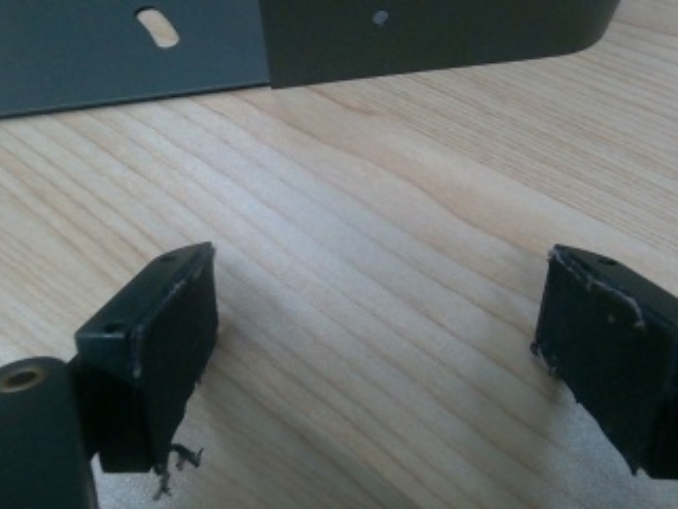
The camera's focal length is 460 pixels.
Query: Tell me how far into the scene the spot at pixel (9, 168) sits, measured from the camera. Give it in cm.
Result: The spot at pixel (9, 168) sits about 12.6 centimetres away.
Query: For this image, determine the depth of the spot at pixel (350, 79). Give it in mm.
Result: 142 millimetres.
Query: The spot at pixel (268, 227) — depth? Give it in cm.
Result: Around 11.8 centimetres.
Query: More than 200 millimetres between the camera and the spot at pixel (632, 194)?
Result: Nope
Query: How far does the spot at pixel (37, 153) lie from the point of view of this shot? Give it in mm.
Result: About 129 millimetres from the camera.
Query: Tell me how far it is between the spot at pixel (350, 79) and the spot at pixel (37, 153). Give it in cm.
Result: About 9.4 centimetres, straight-line.
